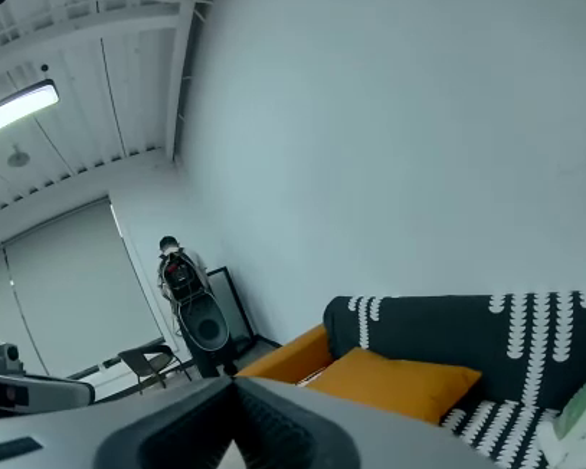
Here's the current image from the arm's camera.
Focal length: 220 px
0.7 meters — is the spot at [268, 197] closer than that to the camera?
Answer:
no
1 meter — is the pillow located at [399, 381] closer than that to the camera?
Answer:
yes
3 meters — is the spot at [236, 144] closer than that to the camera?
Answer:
yes
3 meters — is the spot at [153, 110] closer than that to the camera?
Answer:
yes
